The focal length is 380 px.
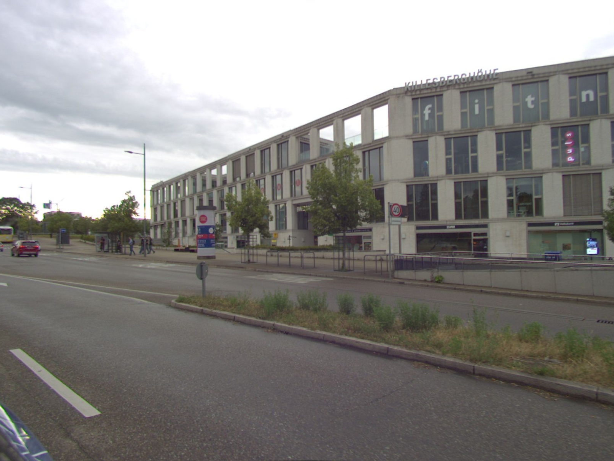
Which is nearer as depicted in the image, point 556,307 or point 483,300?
point 556,307

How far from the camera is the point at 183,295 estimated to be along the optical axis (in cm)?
1119

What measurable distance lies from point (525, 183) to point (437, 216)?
312 inches

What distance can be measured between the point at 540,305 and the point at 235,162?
5453 centimetres

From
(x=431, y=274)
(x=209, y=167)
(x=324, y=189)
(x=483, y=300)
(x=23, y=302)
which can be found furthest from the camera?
(x=209, y=167)

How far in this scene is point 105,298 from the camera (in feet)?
33.2

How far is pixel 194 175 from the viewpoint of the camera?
239ft

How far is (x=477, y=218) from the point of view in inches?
1321

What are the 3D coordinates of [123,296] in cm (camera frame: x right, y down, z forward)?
(-506, 176, 1067)

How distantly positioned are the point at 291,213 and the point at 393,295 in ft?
120

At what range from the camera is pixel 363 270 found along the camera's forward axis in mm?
20748

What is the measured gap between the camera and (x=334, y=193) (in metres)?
20.6

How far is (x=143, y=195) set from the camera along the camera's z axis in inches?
1392

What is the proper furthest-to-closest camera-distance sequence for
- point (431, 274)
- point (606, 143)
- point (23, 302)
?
point (606, 143), point (431, 274), point (23, 302)

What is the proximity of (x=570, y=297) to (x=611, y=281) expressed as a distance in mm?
1272

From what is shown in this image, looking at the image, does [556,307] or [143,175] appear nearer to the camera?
[556,307]

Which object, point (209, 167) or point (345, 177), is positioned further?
point (209, 167)

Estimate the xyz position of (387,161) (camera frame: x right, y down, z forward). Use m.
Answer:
(7.64, -6.35, 36.15)

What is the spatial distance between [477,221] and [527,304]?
24724mm

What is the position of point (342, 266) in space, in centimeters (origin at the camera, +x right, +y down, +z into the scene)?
(213, 214, 2318)

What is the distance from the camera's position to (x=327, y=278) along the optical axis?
57.0 feet

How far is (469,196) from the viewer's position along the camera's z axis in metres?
33.9

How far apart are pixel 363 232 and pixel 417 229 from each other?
565cm
